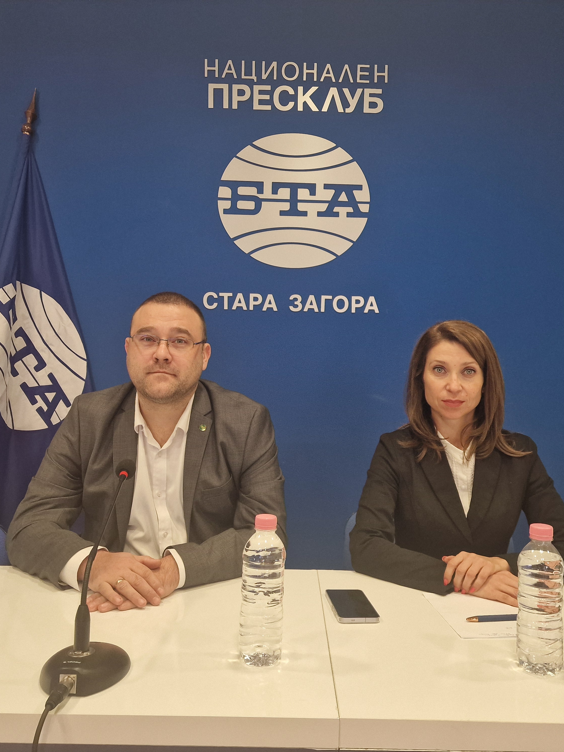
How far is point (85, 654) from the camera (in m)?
0.912
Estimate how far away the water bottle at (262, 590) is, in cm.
98.4
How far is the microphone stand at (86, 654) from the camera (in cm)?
97.5
